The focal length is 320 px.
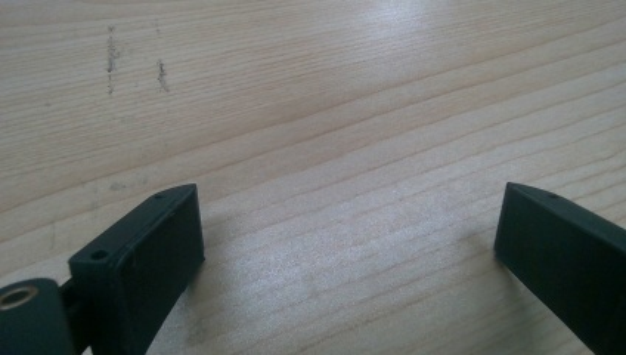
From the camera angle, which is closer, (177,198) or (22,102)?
(177,198)

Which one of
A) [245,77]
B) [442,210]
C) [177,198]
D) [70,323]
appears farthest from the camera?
[245,77]

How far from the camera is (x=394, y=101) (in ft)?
0.419

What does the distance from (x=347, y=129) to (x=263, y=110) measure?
3.4 centimetres

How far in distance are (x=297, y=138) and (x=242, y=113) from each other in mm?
24

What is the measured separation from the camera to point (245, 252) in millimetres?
101

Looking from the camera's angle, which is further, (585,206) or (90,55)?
(90,55)

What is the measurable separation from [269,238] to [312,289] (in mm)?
21

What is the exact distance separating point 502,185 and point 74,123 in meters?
0.161

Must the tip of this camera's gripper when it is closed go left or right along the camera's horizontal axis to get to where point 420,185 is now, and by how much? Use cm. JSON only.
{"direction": "right", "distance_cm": 2.7}

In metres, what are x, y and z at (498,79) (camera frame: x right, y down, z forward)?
(0.078, -0.041, 0.133)

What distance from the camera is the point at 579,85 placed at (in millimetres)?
132

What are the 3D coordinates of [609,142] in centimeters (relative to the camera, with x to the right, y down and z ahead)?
(11.2, -1.3, 11.9)

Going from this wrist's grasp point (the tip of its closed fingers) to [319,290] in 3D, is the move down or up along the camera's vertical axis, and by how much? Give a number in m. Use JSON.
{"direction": "down", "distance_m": 0.028}

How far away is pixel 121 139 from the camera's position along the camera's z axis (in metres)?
0.119

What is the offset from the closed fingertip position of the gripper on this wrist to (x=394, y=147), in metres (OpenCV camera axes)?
(0.020, -0.018, 0.006)

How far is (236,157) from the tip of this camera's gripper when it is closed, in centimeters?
4.0

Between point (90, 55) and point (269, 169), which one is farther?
point (90, 55)

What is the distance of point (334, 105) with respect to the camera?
126 millimetres

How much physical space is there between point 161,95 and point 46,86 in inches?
1.92

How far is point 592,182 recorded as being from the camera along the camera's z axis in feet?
0.366

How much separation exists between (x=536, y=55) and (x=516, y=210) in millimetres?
97

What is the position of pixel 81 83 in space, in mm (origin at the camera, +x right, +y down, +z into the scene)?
(-95, -39, 131)

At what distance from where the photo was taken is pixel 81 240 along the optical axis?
0.335 feet

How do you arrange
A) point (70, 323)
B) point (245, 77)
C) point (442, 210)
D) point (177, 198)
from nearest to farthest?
point (70, 323) → point (177, 198) → point (442, 210) → point (245, 77)

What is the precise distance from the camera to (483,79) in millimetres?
133

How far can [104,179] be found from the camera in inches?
4.40
